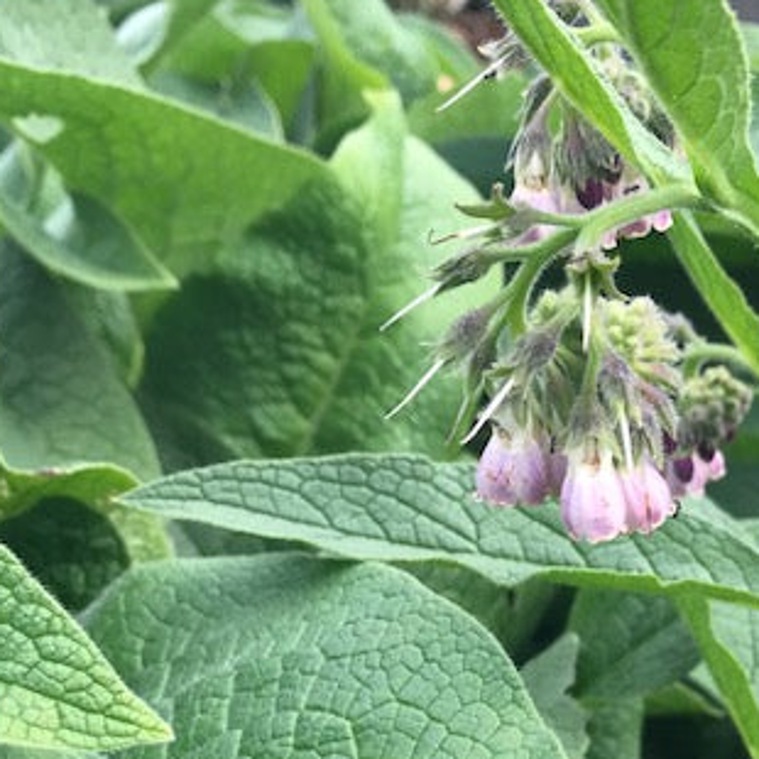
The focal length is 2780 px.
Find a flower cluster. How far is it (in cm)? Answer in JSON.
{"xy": [603, 417], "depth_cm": 46.8}
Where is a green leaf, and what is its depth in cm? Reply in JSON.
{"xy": [463, 530], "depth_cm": 51.6}
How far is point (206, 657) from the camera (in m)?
0.533
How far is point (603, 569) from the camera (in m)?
0.508
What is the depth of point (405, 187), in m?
0.689
